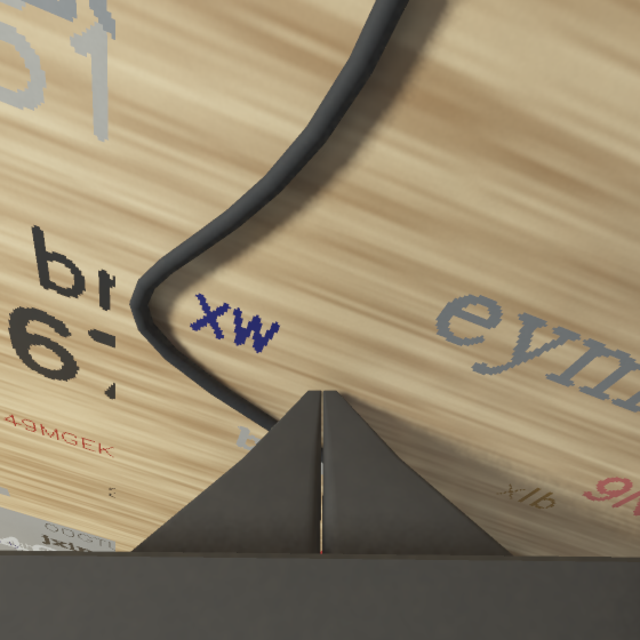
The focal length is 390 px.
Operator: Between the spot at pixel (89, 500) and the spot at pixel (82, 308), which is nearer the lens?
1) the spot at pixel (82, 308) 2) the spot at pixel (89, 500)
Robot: 1
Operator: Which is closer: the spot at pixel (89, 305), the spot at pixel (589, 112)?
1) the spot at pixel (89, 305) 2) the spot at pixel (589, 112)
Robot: 2
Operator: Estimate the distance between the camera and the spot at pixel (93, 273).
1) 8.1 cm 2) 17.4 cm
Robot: 1
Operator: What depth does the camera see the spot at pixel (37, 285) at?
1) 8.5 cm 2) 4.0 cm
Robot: 1
